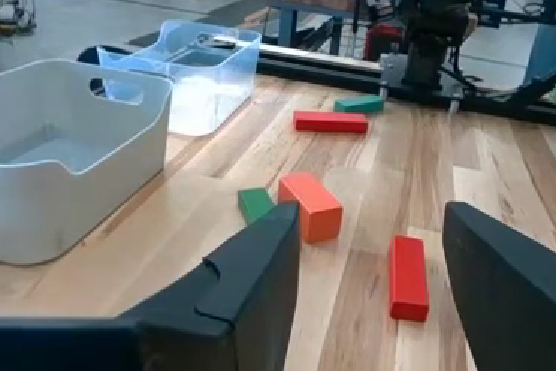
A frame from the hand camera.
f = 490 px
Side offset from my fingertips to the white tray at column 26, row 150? 29.9 centimeters to the left
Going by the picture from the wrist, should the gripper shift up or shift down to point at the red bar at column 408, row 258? down
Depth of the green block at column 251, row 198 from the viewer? 41.2 centimeters
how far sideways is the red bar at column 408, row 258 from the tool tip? 4.2 centimeters to the right
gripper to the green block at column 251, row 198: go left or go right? left
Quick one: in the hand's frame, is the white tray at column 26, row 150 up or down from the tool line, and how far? 10.4 centimeters down
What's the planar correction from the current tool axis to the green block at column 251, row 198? 8.3 centimeters to the left / 13.0 centimeters down
